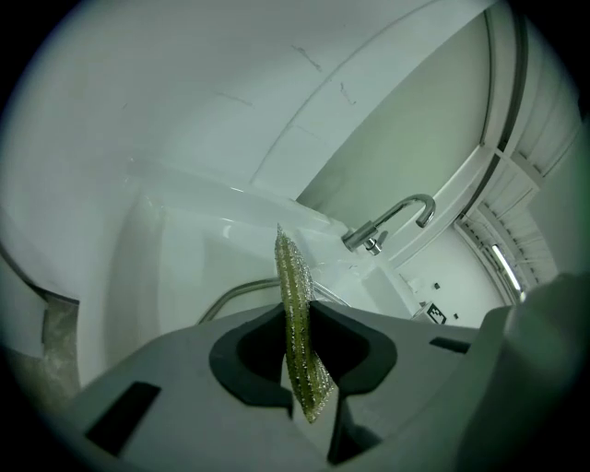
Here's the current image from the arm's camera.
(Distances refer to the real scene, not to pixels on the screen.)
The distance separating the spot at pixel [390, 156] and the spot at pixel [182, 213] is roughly 69 centimetres.
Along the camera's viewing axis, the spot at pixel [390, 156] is 46 centimetres out.
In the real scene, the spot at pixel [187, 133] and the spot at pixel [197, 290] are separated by 18 centimetres, point to point.
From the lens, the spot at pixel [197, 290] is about 11 centimetres away.
